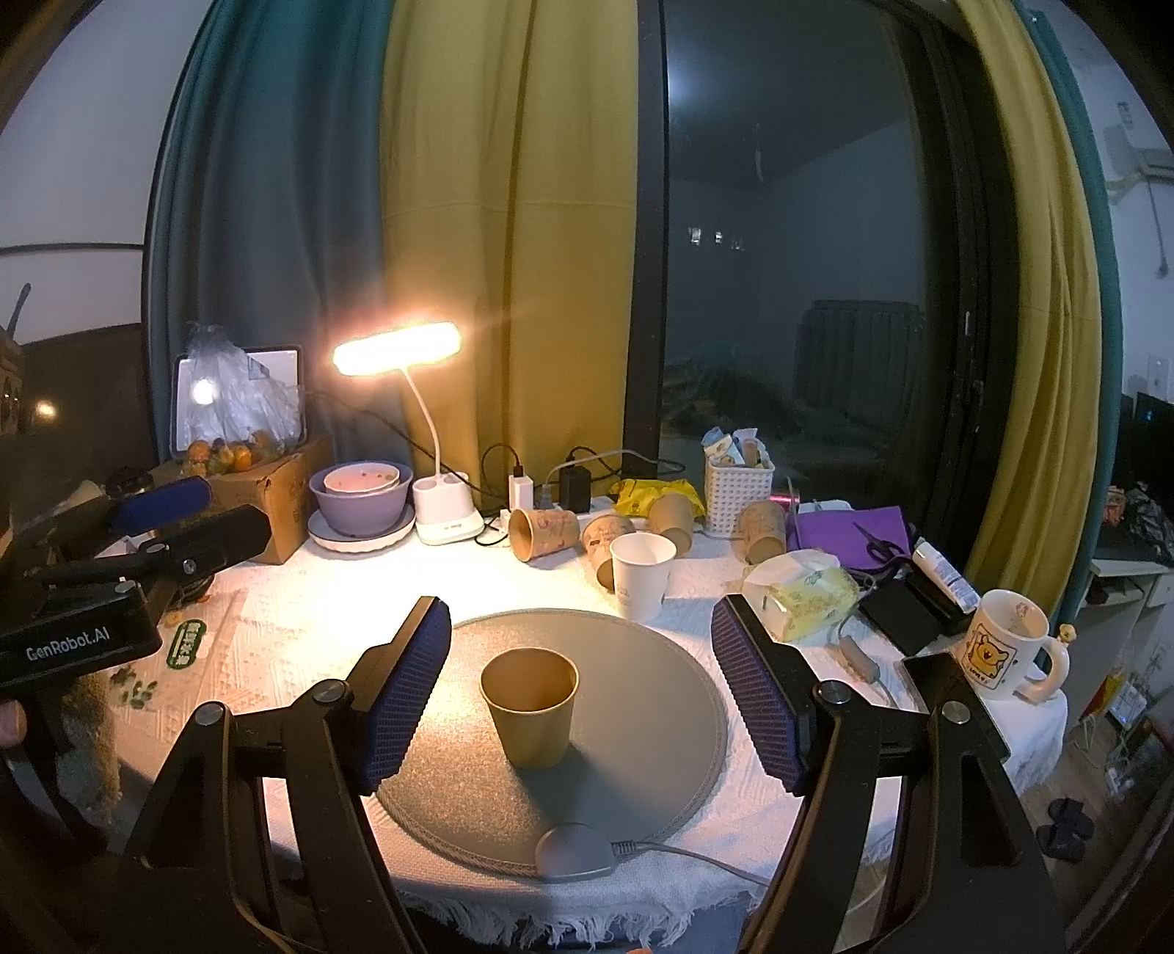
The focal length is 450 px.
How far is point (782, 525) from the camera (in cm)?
58.3
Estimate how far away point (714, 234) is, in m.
0.690
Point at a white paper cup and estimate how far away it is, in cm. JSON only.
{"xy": [640, 573], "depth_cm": 45.4}
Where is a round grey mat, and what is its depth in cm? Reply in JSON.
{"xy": [654, 681], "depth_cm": 38.6}
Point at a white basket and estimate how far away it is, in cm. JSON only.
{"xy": [739, 481], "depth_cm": 63.6}
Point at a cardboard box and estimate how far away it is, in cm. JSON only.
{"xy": [272, 492], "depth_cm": 50.3}
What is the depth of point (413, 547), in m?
0.624
